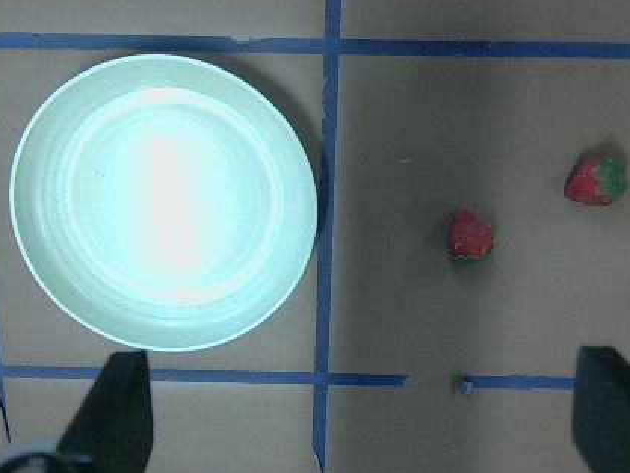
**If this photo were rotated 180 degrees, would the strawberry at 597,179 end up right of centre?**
No.

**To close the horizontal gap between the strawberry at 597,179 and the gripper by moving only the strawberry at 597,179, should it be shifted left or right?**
Left.

